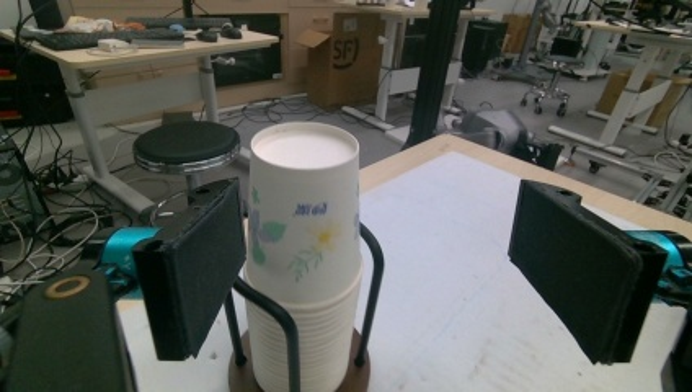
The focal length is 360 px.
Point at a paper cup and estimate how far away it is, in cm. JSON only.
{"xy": [304, 222], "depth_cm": 16.4}
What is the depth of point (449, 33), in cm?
128.7
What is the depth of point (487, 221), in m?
0.472
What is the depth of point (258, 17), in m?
2.456
